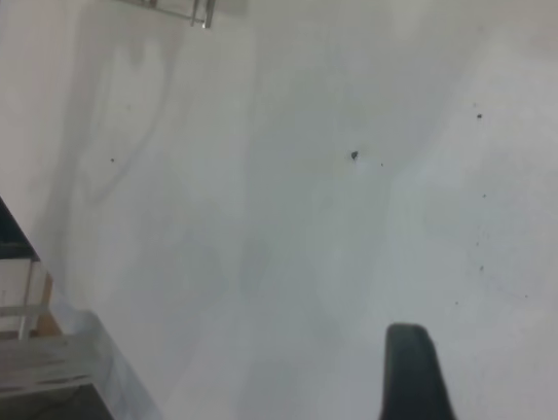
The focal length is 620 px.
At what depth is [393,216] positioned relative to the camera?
0.945 feet

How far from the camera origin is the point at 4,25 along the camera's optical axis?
78.6cm

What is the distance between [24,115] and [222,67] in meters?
0.403

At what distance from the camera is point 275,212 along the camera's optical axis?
356 mm

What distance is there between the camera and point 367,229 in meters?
0.300

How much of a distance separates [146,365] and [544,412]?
1.040ft

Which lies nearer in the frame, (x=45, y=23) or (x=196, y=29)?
(x=196, y=29)

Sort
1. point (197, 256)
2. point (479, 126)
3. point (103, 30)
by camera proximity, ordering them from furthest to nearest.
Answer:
point (103, 30) → point (197, 256) → point (479, 126)

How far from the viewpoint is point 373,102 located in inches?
11.79

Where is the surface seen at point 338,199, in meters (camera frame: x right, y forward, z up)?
(0.030, 0.317, 0.005)

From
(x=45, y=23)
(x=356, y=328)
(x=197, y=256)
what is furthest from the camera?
(x=45, y=23)

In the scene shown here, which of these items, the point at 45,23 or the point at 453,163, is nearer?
the point at 453,163

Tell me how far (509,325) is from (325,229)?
0.362 feet

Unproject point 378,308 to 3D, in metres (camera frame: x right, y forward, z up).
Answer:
(0.047, 0.293, -0.046)

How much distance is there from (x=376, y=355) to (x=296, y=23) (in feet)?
0.602

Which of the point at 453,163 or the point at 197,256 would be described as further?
the point at 197,256

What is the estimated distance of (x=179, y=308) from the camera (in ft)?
1.440

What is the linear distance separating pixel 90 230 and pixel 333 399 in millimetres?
325

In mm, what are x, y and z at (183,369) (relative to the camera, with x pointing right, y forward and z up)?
(-66, 432, -109)

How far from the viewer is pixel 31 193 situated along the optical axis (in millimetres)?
692

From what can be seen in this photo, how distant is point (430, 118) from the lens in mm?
273

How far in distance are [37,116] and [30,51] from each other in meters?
0.081

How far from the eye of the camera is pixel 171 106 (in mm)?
455
